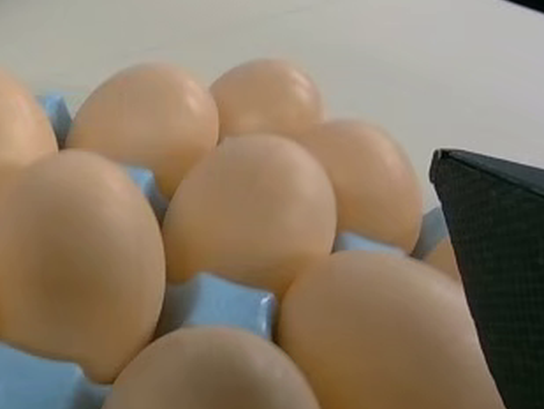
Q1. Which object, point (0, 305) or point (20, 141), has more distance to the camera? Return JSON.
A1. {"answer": "point (20, 141)"}

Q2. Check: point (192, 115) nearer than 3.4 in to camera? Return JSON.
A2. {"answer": false}

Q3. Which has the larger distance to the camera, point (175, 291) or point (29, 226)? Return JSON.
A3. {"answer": "point (175, 291)"}

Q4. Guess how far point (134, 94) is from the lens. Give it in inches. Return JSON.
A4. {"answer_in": 7.6}

